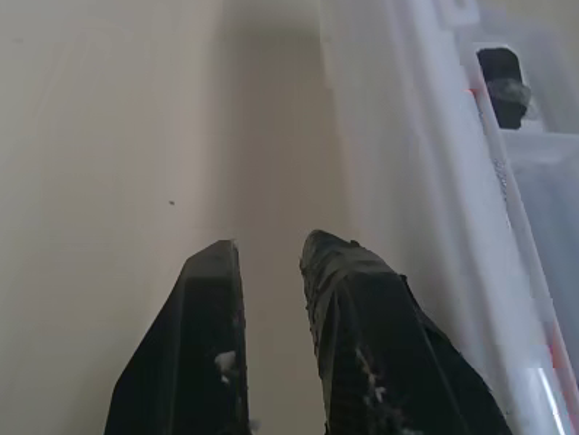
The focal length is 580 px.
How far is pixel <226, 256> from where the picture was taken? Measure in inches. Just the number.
3.5

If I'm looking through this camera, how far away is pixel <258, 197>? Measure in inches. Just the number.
7.8

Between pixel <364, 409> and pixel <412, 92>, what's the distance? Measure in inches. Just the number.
2.4

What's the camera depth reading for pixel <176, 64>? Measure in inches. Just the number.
8.6

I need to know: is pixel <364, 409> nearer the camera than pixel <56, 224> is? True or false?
true

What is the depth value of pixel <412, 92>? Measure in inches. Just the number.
4.3

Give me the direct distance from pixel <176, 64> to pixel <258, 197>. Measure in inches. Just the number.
2.6

